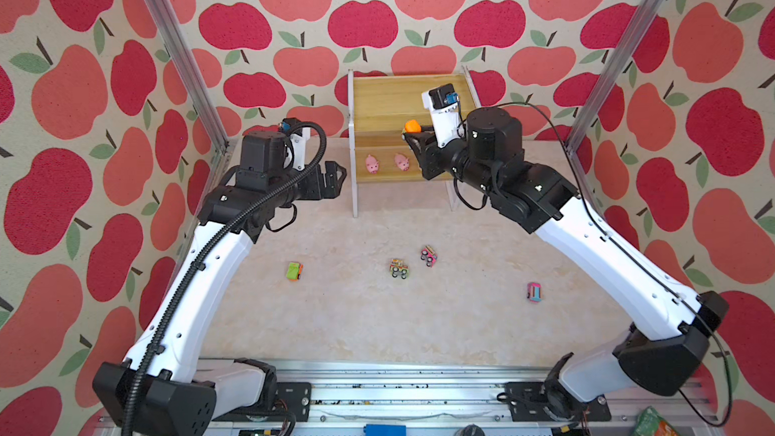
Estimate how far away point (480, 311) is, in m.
0.873
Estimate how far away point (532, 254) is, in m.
0.979
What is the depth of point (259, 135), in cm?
53.8
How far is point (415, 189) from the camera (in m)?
1.109
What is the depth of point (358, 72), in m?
1.095
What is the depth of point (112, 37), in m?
0.762
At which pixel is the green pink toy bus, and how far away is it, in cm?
(397, 269), 91.5 cm
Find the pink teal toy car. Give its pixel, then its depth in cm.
(535, 293), 87.5 cm
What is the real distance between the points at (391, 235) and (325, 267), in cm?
19.7
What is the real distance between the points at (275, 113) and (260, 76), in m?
0.139
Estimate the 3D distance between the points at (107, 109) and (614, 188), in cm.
122.8
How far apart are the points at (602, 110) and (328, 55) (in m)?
0.852
